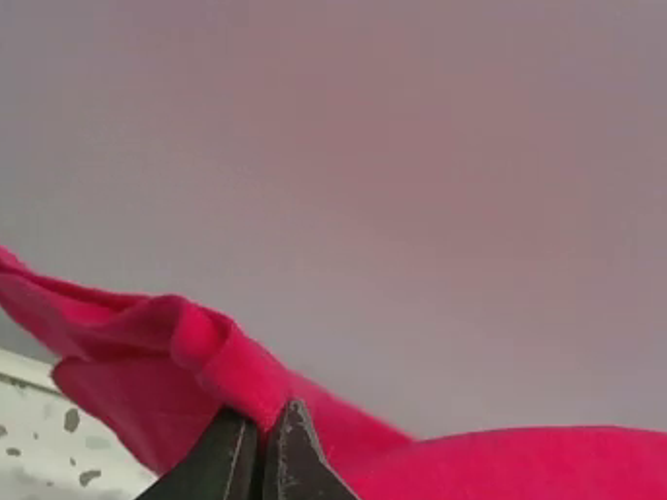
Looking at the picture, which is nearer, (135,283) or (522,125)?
(522,125)

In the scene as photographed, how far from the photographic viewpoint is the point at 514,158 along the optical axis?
1.423ft

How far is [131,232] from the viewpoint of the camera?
48.8 centimetres

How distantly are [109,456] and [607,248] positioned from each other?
404mm

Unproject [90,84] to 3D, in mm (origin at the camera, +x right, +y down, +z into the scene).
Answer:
(-128, -87, 397)

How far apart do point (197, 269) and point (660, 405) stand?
1.369 ft

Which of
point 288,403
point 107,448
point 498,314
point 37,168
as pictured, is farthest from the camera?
point 107,448

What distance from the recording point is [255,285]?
1.737 ft

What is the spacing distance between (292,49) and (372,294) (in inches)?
8.25

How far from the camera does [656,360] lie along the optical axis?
1.968 ft

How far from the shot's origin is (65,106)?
1.337 feet

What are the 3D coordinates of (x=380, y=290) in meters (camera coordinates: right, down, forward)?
(0.032, 0.029, 0.532)

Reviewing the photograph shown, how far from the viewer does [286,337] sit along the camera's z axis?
57.8 centimetres

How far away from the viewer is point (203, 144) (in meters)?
0.429

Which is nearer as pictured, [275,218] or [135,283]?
[275,218]

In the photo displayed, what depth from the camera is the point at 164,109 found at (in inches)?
16.11

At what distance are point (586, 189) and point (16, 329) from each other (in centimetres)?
41.9

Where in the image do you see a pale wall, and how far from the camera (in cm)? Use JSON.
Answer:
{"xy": [452, 43], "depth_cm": 37.6}
